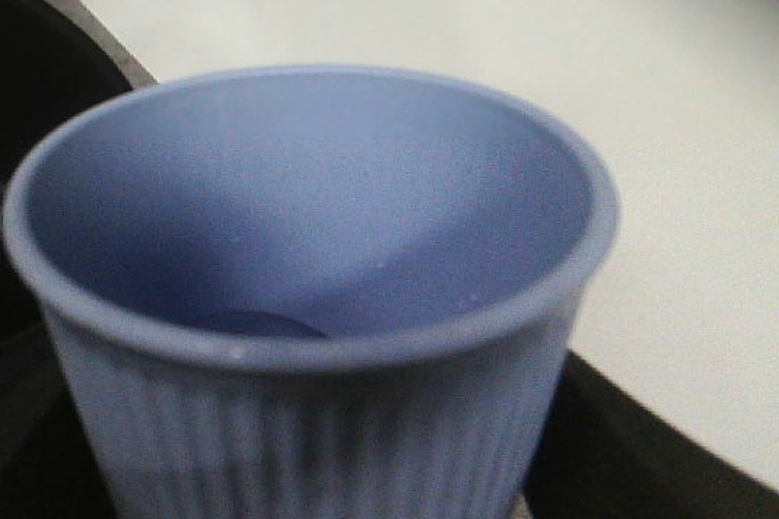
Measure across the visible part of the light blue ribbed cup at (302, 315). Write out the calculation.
True span ≈ 5.8 cm
Opposite edges: (45, 315), (572, 315)
Span in the image = 572 - 45 = 527 px
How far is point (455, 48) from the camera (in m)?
0.377
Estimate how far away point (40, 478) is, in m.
0.089
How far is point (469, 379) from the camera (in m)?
0.070
